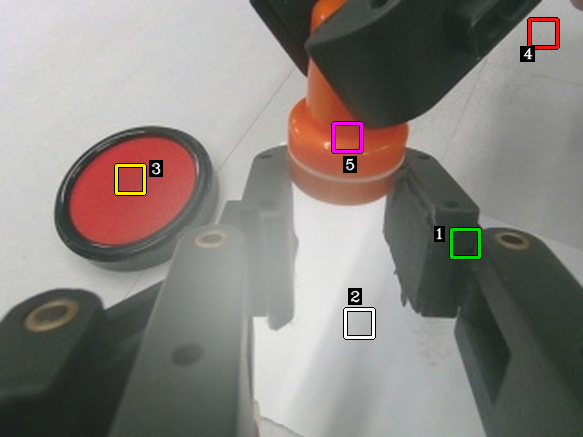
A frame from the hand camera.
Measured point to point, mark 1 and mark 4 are 0.19 m apart.
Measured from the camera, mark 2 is 0.14 m away.
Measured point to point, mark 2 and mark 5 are 0.08 m apart.
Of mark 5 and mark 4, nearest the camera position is mark 5.
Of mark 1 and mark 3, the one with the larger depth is mark 3.
